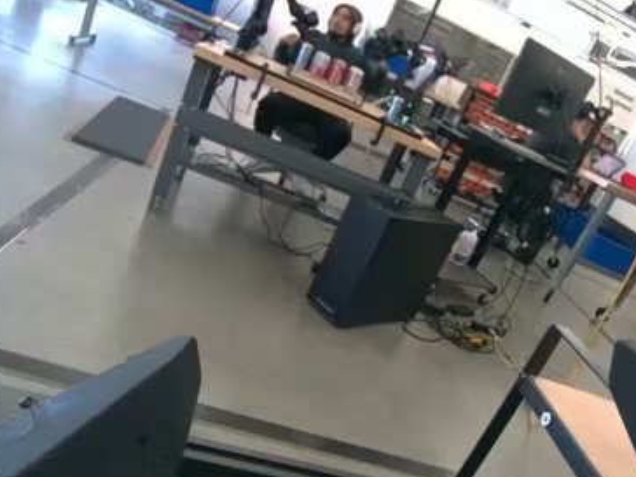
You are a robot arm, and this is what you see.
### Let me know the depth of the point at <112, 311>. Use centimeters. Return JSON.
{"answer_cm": 204}

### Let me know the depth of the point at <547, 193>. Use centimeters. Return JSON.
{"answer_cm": 339}

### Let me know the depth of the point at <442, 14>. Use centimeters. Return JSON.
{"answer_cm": 435}

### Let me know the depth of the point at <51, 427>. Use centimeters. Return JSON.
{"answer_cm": 7}

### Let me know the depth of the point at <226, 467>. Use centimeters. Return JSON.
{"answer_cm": 35}

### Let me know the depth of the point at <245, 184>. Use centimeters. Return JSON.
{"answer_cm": 304}

